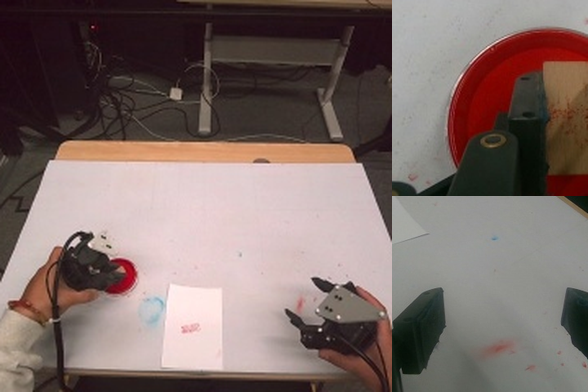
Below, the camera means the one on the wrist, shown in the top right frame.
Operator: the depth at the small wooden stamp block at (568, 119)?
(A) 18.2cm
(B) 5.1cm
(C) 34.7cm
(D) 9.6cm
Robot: D
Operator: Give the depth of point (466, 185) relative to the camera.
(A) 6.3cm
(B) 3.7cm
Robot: A
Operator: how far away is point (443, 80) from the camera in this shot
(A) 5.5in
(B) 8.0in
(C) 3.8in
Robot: A
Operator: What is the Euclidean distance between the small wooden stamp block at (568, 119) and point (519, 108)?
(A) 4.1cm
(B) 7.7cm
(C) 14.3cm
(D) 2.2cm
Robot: D
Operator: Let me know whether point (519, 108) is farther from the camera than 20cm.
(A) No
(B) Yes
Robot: A
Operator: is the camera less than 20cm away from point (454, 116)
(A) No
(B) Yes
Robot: B
